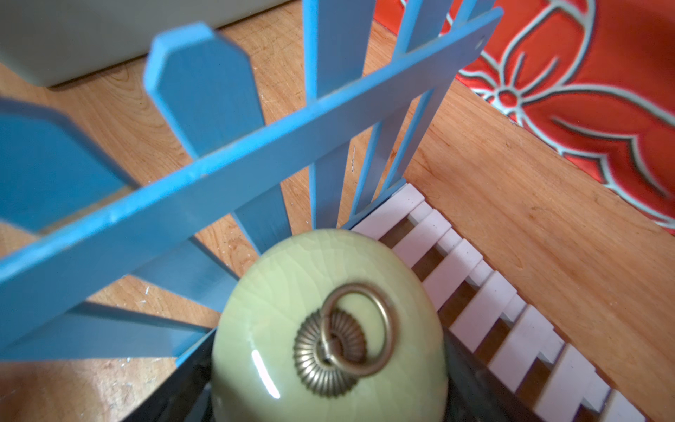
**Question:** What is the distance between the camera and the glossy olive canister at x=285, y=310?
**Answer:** The camera sees the glossy olive canister at x=285, y=310 at a depth of 7.3 centimetres.

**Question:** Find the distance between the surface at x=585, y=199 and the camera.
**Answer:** In this image, the depth of the surface at x=585, y=199 is roughly 24.6 centimetres.

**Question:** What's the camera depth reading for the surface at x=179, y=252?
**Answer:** From the lens, the surface at x=179, y=252 is about 8.3 centimetres away.

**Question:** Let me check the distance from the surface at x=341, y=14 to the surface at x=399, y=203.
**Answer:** Straight-line distance, the surface at x=341, y=14 to the surface at x=399, y=203: 16.3 centimetres.

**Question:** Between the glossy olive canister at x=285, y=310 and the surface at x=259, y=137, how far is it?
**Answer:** The surface at x=259, y=137 and the glossy olive canister at x=285, y=310 sit about 4.9 centimetres from each other.

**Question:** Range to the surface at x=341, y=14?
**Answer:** The surface at x=341, y=14 appears at a camera distance of 6.3 centimetres.

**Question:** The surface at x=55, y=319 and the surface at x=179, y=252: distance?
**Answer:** Taking depth into account, the surface at x=55, y=319 and the surface at x=179, y=252 are 3.3 centimetres apart.

